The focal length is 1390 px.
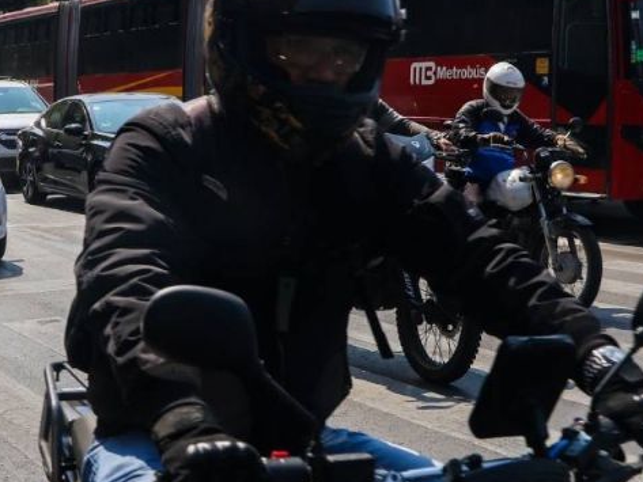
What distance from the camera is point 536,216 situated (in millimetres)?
8805

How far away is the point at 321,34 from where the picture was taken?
8.43 ft

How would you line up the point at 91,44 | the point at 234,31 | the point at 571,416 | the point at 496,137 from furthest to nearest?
1. the point at 91,44
2. the point at 496,137
3. the point at 571,416
4. the point at 234,31

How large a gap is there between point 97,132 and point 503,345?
14766 mm

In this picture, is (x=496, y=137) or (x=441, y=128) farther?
(x=441, y=128)

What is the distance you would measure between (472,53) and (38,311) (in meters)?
7.58

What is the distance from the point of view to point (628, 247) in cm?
1369

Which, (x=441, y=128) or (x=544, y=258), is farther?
(x=441, y=128)

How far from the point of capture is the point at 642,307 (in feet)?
7.71

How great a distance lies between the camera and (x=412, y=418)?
251 inches

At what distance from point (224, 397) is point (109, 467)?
0.95 ft

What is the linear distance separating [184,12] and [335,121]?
21495 mm

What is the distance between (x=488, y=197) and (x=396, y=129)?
0.70m

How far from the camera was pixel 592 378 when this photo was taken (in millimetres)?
2437

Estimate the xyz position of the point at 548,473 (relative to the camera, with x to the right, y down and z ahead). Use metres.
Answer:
(0.33, 0.34, 2.06)

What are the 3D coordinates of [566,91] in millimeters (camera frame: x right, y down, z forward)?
(2483, -1519, 14137)

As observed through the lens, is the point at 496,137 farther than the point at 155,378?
Yes

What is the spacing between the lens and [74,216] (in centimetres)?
1715

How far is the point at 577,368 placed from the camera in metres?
2.43

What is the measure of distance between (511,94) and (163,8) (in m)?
16.6

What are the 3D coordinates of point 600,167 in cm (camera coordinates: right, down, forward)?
(276, -73, 1381)

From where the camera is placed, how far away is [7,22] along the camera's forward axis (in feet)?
111

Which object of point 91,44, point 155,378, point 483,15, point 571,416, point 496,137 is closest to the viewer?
point 155,378
